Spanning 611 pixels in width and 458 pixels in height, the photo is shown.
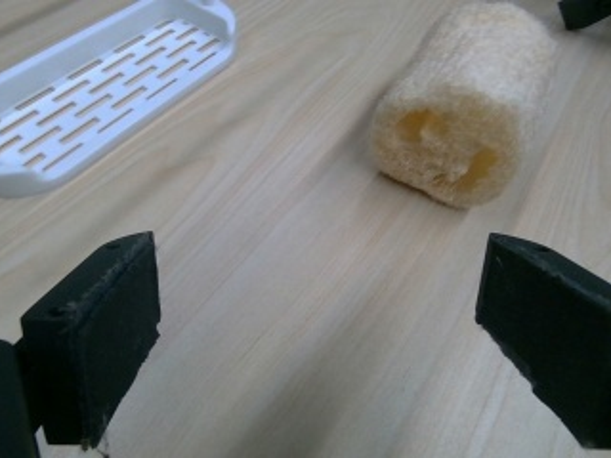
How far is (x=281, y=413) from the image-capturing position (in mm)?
142

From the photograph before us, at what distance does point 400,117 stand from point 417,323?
0.08 m

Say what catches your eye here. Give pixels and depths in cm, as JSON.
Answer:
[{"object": "tray", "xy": [86, 90], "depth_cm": 21.6}]

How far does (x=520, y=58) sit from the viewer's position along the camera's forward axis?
169 millimetres

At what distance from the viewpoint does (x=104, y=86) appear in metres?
0.22

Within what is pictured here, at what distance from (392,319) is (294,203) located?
0.07 meters

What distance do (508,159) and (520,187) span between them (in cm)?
5.6

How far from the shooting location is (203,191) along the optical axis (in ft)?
0.62

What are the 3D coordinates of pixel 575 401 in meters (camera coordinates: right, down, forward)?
(0.046, 0.030, 0.073)

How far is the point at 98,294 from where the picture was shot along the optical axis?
2.69 inches

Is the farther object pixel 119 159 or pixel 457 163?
pixel 119 159

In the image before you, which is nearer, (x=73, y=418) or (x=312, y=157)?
(x=73, y=418)

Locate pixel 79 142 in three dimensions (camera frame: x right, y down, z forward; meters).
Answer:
(-0.111, -0.043, 0.196)

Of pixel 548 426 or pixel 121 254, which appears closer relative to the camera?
pixel 121 254

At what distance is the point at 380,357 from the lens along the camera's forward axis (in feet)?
0.51

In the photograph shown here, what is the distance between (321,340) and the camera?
157 millimetres

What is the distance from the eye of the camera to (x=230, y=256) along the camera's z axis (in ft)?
0.56

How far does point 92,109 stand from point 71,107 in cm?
1.1
